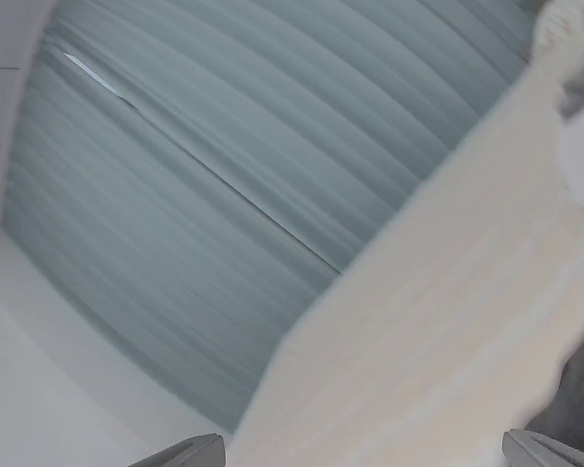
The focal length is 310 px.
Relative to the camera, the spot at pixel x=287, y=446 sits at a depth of 40 cm.
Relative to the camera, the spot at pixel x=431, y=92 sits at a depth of 117 cm.
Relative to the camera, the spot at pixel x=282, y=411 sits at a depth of 55 cm.
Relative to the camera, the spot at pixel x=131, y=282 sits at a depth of 192 cm.
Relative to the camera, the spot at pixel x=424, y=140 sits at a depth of 123 cm.
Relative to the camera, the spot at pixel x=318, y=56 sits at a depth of 127 cm.
